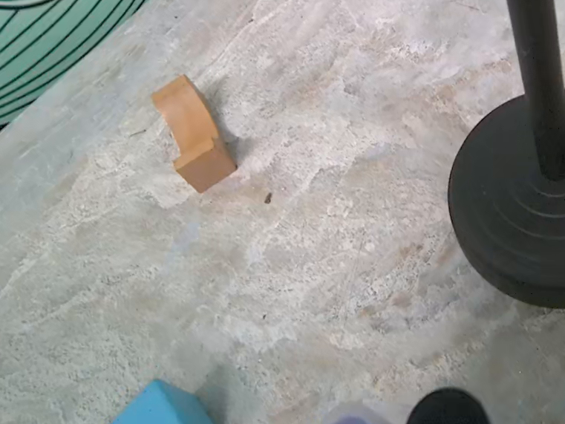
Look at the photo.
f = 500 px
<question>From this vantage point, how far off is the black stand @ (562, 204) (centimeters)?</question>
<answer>19.1cm</answer>
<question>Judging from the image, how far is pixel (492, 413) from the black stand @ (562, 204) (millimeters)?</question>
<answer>82mm</answer>
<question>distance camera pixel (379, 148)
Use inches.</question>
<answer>10.2in</answer>
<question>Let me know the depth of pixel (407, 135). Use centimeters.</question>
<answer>25.4cm</answer>
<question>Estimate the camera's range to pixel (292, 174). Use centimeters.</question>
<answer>27.9cm</answer>
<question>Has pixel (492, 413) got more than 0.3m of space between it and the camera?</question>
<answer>no</answer>
